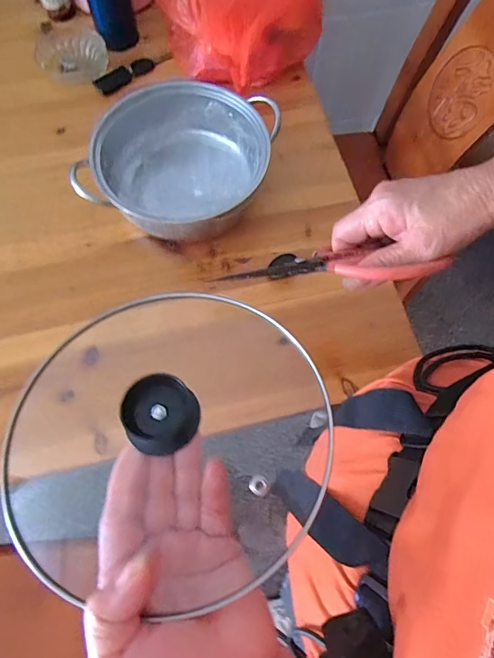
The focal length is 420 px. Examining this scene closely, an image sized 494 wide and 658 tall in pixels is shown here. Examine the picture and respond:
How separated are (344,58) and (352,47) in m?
0.032

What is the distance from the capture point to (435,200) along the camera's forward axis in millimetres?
289

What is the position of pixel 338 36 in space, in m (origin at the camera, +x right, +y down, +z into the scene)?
(0.233, -0.747, 1.071)

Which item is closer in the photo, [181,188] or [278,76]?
[181,188]

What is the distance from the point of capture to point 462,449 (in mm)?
220

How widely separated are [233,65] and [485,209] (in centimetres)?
43.6

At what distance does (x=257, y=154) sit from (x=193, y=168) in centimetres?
9.8

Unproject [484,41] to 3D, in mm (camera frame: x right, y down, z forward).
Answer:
(409, -495, 723)

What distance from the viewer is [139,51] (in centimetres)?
66.8

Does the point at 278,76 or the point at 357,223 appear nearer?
the point at 357,223

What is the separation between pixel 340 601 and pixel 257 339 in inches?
10.92

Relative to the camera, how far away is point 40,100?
2.090 ft

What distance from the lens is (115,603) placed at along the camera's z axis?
19.9cm

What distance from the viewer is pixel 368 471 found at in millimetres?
298

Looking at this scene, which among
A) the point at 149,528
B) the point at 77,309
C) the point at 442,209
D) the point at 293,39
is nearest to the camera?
the point at 149,528

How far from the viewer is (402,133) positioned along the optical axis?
859 millimetres

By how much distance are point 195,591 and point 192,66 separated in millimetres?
682

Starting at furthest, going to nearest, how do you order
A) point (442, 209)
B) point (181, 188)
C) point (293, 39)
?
point (293, 39), point (181, 188), point (442, 209)

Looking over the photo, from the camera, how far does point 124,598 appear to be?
20.1cm

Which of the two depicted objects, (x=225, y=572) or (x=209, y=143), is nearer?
(x=225, y=572)

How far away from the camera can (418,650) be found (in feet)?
0.617

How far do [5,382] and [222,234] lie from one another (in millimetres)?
308

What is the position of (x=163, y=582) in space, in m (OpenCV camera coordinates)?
(-0.046, 0.140, 0.231)
